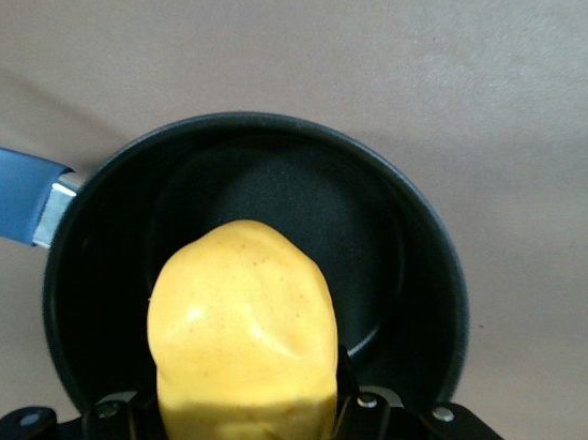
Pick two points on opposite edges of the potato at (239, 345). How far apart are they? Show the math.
Real size ≈ 5.0 cm
Edges: (149, 345), (337, 345)
Size in pixels = 337 - 149 = 188 px
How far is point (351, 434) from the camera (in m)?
0.097
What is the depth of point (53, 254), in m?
0.162
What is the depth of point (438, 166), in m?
0.225
